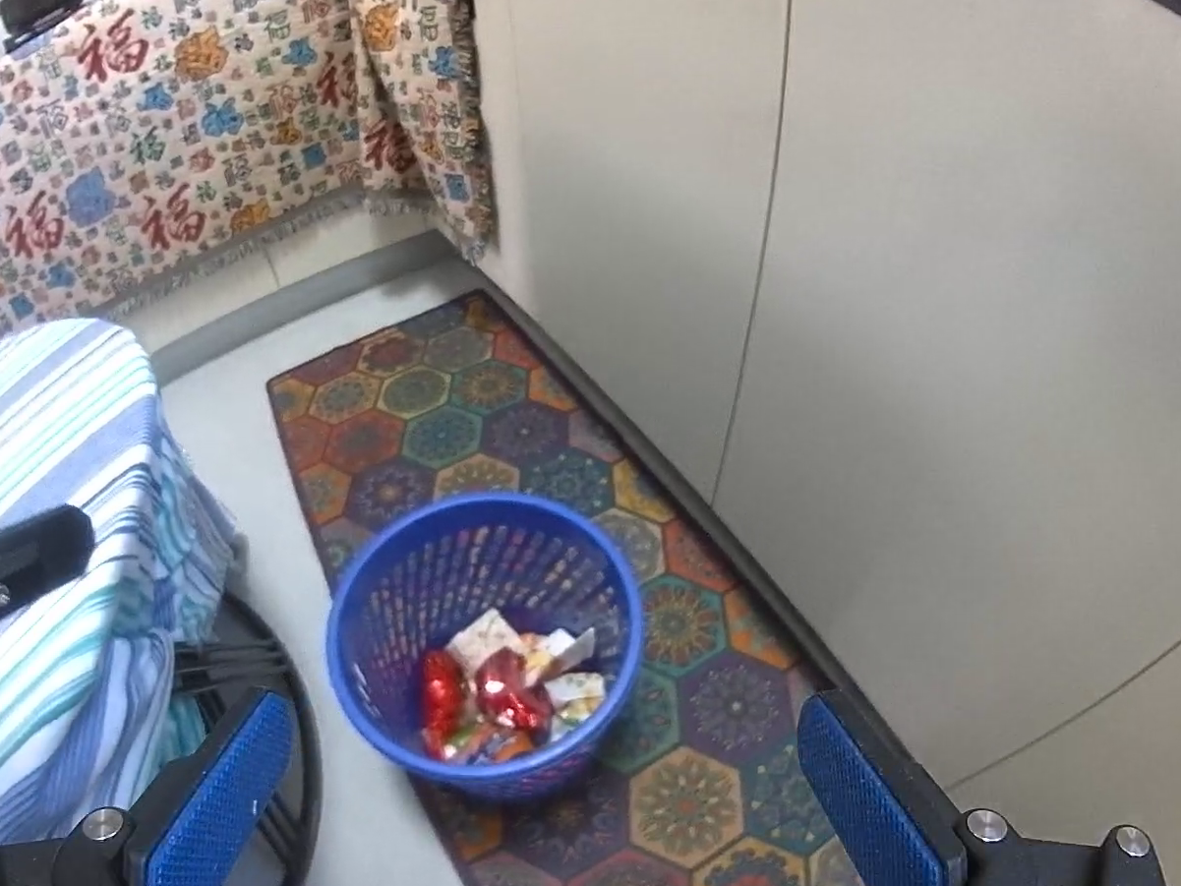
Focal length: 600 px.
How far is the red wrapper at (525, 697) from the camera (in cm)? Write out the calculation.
Actual span ~ 8.4 cm
Endpoints: (479, 672), (551, 712)
Apparent span = sqrt((551 - 479)**2 + (712 - 672)**2) = 82 px
Distance from the camera = focal length * actual span / apparent span = 600 * 8.4 / 82 = 61.5 cm
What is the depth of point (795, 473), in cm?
47.5
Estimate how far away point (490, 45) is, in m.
0.557
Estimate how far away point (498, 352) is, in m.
1.006
